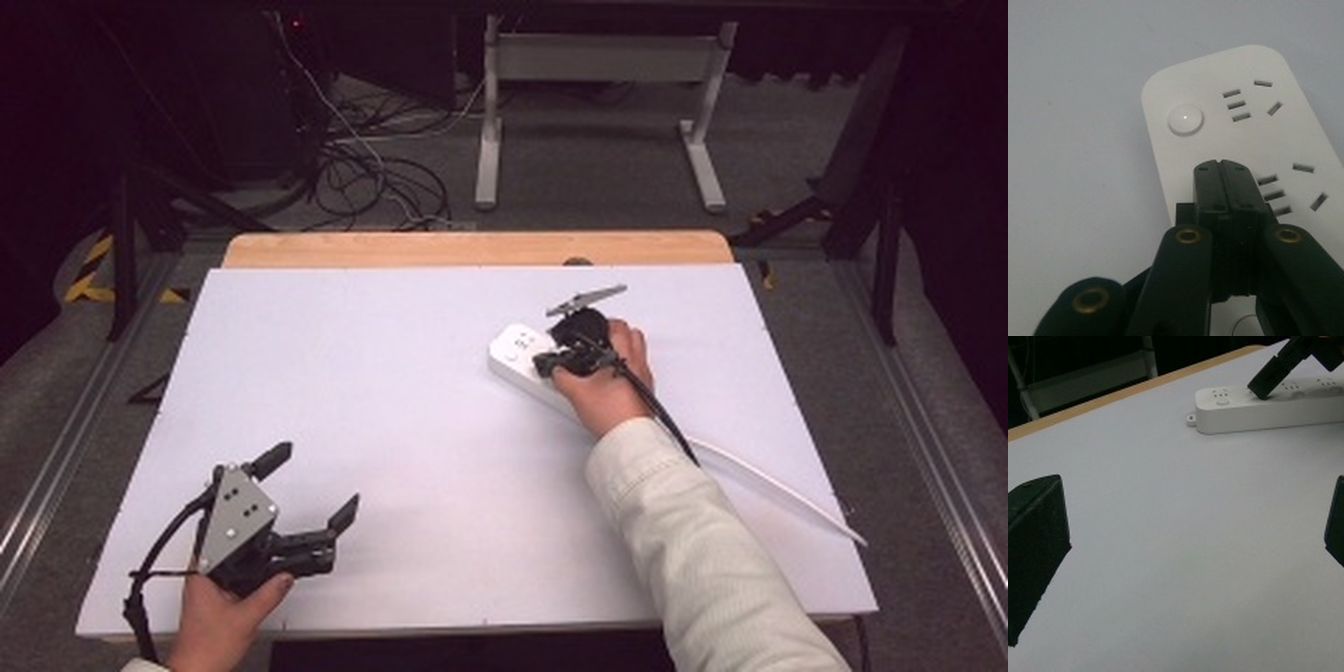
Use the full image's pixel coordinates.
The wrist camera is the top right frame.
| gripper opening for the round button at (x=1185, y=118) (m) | 0.014 |
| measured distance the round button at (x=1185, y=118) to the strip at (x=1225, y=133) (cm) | 1.8 |
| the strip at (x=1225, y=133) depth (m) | 0.122 |
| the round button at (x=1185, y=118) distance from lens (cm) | 12.6 |
